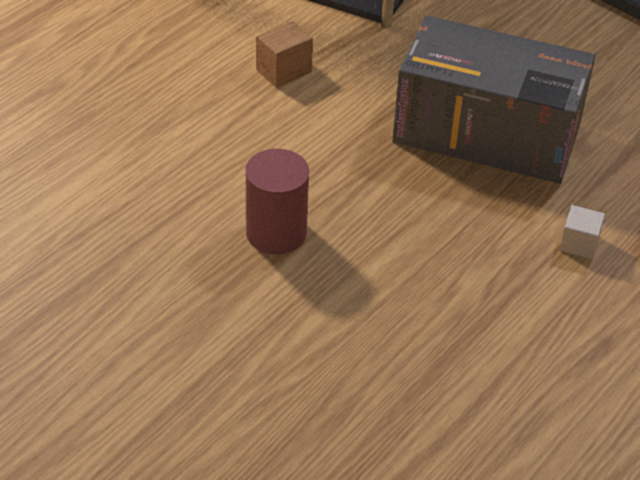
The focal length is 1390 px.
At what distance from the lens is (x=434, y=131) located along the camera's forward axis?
1012 millimetres

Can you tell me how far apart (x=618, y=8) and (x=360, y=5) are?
21.6 centimetres

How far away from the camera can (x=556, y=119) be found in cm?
96.8

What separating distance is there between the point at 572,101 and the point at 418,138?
11.9 centimetres

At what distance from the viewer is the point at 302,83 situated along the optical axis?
1.08 m

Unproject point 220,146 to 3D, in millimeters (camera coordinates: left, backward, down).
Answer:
(74, -1024, -69)

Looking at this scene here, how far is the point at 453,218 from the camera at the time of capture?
0.98m

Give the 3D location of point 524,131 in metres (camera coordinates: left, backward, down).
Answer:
(-0.145, -0.984, -0.077)

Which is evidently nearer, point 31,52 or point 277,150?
point 277,150

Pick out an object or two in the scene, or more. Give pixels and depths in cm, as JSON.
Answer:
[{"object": "block", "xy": [284, 54], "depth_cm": 105.5}, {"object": "cylinder", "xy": [276, 200], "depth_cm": 91.2}]

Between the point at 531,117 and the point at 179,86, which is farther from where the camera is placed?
the point at 179,86

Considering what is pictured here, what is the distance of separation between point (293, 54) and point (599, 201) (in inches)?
10.13

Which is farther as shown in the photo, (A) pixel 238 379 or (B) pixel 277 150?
(B) pixel 277 150

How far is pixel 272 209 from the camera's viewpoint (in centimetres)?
91.8

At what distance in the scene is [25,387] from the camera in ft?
2.83

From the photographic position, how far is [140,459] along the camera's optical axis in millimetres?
828

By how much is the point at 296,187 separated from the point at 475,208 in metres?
0.15

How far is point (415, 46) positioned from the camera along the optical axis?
1.00 m
